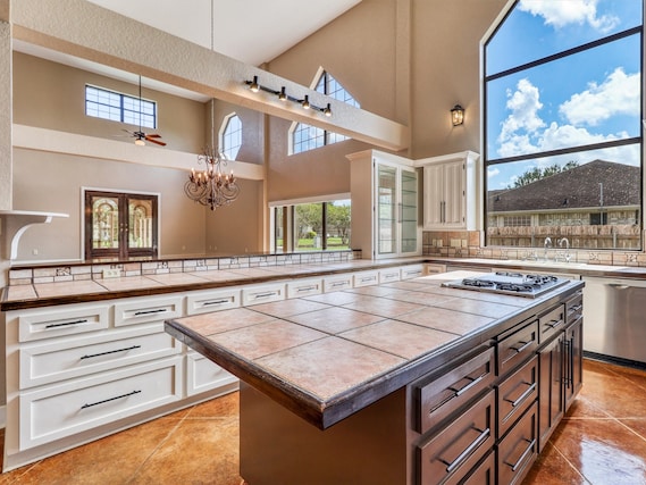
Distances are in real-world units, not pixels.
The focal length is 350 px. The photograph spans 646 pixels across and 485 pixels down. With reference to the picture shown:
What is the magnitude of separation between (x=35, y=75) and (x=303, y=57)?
6.33 meters

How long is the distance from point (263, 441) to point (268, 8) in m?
6.46

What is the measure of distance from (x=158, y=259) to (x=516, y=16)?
5016 mm

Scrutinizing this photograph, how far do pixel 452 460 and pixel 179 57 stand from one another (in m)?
3.35

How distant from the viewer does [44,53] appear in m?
8.13

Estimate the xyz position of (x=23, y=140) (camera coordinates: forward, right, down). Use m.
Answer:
(6.13, -5.09, -1.74)

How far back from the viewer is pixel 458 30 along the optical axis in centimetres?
472

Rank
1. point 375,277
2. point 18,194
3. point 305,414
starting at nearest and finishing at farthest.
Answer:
point 305,414, point 375,277, point 18,194

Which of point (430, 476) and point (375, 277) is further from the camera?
point (375, 277)

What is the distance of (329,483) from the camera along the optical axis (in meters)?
1.14

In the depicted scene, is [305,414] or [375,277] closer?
[305,414]

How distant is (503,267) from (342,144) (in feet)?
12.3

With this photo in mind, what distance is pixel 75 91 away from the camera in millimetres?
8721

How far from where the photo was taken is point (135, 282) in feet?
8.18

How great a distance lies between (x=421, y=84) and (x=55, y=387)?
5.33 m

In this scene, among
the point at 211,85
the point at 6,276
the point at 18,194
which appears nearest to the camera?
the point at 6,276

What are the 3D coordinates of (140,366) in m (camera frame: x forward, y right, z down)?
(2.24, -1.14, 0.78)

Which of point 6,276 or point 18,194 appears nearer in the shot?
point 6,276

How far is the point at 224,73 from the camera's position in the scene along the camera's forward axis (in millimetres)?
3283

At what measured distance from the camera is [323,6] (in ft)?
19.5

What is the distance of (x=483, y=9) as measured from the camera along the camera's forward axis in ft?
14.7

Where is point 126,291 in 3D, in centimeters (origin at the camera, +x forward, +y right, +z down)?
(217, -119, 30)

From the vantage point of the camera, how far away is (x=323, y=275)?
3.28m
